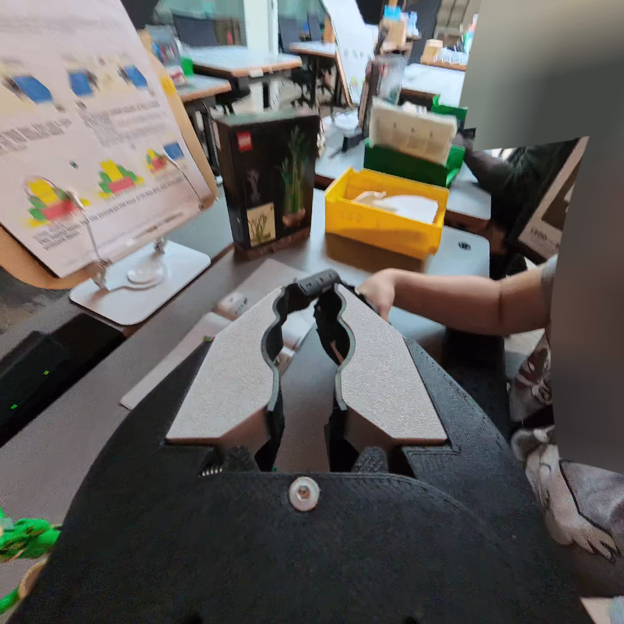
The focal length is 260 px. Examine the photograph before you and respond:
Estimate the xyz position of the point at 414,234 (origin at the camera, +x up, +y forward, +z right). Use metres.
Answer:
(0.180, 0.604, 0.238)

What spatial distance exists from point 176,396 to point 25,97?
0.43m

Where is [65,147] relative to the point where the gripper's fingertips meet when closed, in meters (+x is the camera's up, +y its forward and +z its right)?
(0.187, 0.167, -0.301)

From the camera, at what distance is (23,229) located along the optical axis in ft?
0.98

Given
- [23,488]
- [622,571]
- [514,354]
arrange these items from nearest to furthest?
[622,571], [23,488], [514,354]

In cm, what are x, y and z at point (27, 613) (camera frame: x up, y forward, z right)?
(-4.7, 4.1, -4.4)

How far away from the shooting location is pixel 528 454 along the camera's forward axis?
34.8 cm

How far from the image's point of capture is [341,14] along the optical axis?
1111 mm

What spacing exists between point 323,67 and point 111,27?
4980mm

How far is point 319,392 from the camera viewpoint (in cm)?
40.7

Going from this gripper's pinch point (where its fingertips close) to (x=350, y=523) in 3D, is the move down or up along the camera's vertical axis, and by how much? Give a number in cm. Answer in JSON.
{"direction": "down", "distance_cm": 5.2}

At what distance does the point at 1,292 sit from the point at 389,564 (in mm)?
2144

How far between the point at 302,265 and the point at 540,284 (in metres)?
0.42

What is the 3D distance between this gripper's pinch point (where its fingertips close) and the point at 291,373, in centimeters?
29.7

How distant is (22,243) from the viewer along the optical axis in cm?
29.9

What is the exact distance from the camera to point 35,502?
294 millimetres

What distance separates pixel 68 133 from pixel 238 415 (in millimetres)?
450

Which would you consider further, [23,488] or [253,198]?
[253,198]

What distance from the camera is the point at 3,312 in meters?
1.31

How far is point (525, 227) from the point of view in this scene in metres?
0.67

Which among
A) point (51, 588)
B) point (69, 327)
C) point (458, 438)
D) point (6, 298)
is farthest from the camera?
point (6, 298)

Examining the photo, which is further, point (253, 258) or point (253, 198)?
point (253, 258)

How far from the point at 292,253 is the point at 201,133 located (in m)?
2.36

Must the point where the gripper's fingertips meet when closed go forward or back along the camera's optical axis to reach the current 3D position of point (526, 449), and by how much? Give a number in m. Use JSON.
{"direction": "forward", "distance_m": 0.198}

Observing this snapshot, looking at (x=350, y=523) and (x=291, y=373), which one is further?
(x=291, y=373)

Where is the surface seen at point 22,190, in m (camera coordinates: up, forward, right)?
(0.137, 0.295, -0.326)

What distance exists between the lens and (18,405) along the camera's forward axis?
1.156 ft
